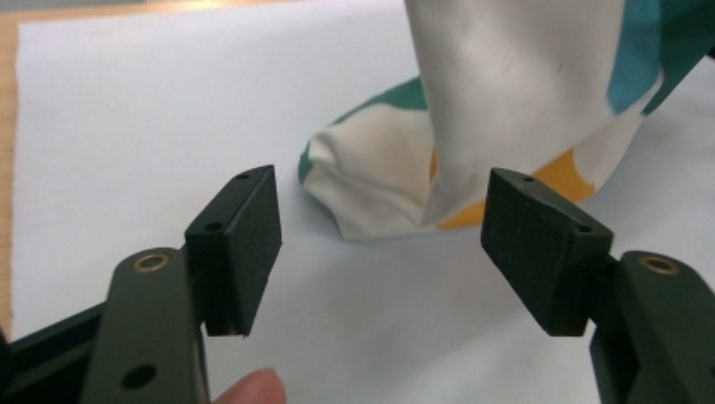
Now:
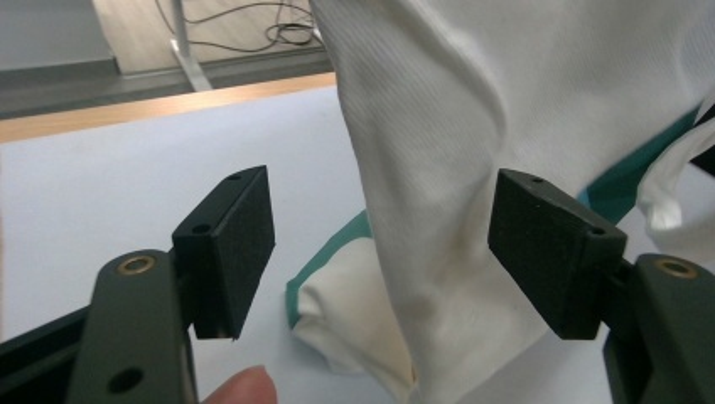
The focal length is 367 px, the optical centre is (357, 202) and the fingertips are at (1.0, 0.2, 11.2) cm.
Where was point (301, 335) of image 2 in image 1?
[311, 190]
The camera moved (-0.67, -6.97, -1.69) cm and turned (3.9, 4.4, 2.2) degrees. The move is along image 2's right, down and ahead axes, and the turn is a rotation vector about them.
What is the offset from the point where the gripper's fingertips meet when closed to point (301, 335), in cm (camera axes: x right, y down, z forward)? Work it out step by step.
Same point in image 1: (311, 190)
Lens distortion: small
Without the rotation = (311, 190) rotated by (-3.9, -4.4, -2.2) degrees = (282, 217)
Parallax in y = 217 − 335 = -118 px
Pixels from centre = 217 − 202 = 15 px
Depth = (focal length × move down − pixels from centre × move ahead) ÷ parallax = (367 × (-6.97) − 15 × (-1.69)) ÷ (-118) = (-2557.99 − (-25.35)) ÷ (-118) = -2532.64 ÷ (-118) = 21.5 cm
Right of the camera = (x − centre x) × depth ÷ focal length = (301 − 357) × 21.5 ÷ 367 = -3.3 cm
Down from the camera = (y − centre y) × depth ÷ focal length = (335 − 202) × 21.5 ÷ 367 = 7.8 cm
From the fingertips = (right, down, depth) − fingertips = (-3.3, 7.8, 21.5) − (1.0, 0.2, 11.2) = (-4.3, 7.6, 10.3) cm
Would the fingertips close on that exact spot? no
